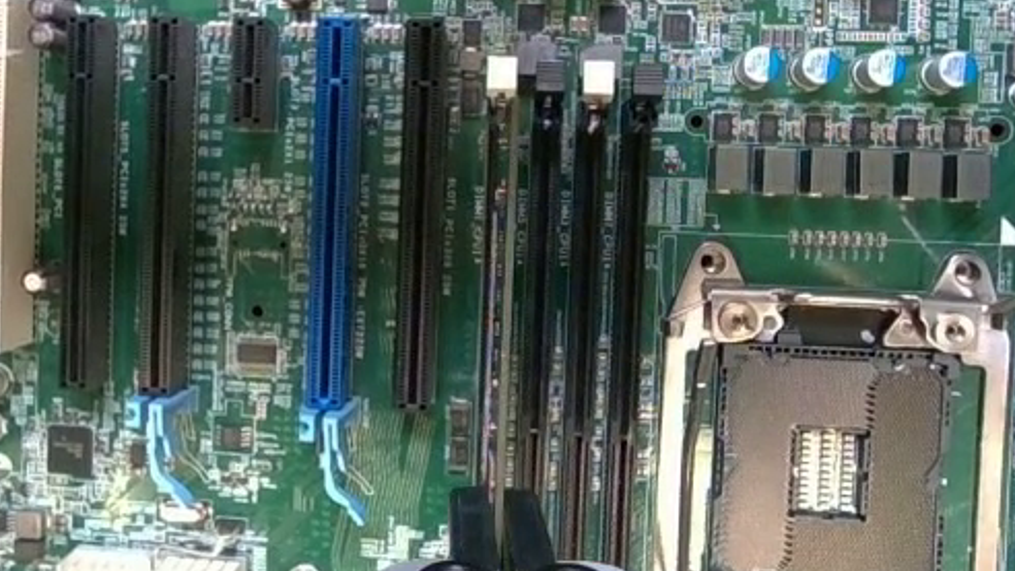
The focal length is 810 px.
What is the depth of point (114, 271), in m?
0.201
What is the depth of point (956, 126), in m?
0.182
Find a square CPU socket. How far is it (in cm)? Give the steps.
Pixel: (828, 433)
Opposite edges: (717, 470), (937, 477)
Span in pixels = sqrt((937 - 717)^2 + (477 - 470)^2) = 220 px
Physical span: about 4.9 cm
Distance from the camera = focal length * physical span / span in pixels = 810 * 4.9 / 220 = 18.0 cm
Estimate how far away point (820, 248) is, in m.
0.186
